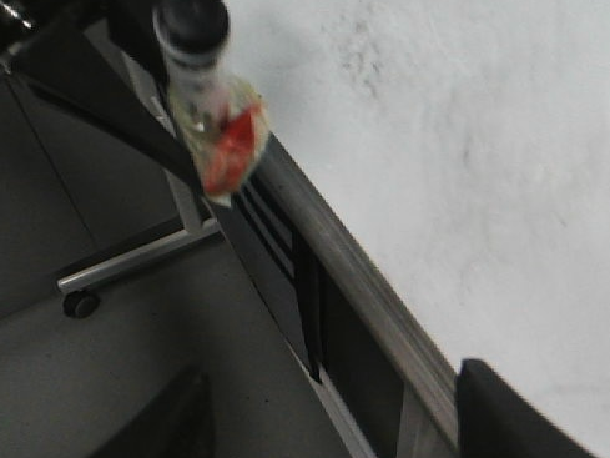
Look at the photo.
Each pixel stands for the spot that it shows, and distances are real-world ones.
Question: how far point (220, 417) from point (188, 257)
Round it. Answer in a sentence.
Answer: The real-world distance between point (220, 417) and point (188, 257) is approximately 39 cm.

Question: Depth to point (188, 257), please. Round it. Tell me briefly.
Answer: The camera sees point (188, 257) at a depth of 142 cm.

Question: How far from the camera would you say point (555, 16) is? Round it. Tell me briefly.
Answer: The scene depth at point (555, 16) is 23 cm.

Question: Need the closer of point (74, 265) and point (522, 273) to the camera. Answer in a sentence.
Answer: In the comparison between point (74, 265) and point (522, 273), the closer to the camera is point (522, 273).

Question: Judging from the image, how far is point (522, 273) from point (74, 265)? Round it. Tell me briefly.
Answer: Straight-line distance, point (522, 273) to point (74, 265): 121 cm.

